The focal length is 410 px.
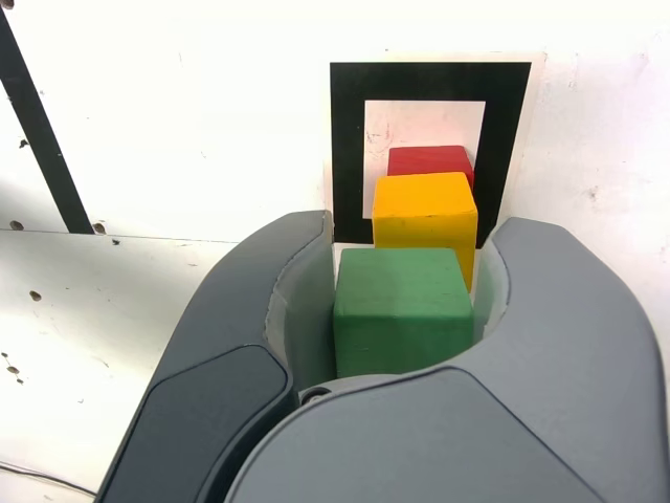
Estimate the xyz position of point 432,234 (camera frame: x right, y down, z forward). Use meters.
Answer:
(0.038, -0.007, 0.154)

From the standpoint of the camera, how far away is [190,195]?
0.258m

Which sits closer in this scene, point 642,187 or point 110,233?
point 642,187

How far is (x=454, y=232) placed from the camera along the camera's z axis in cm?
15.2

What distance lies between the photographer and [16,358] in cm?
37.7

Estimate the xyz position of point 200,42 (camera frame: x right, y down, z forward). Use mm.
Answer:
(-67, -107, 207)

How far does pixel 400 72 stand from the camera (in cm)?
20.3

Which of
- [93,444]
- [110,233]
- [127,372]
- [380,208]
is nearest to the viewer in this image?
[380,208]

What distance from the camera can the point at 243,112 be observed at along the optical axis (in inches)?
8.84

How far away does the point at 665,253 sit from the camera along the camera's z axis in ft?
0.778

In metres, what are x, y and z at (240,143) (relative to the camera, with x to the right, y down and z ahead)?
(-0.053, -0.063, 0.234)

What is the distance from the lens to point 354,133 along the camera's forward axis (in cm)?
22.3

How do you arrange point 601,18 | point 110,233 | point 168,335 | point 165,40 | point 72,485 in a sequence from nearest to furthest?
point 601,18 → point 165,40 → point 110,233 → point 168,335 → point 72,485

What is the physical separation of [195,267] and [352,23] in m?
0.187

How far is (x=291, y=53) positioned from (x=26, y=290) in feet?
0.942

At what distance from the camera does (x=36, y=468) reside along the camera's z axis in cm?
49.6

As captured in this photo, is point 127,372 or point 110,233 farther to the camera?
point 127,372

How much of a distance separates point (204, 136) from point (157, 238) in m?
0.086

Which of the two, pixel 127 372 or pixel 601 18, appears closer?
pixel 601 18

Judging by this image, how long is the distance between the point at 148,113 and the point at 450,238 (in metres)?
0.184

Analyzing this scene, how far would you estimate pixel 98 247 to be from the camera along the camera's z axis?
0.954 ft

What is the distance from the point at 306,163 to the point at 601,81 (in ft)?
0.503

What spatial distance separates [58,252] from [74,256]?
0.013 m
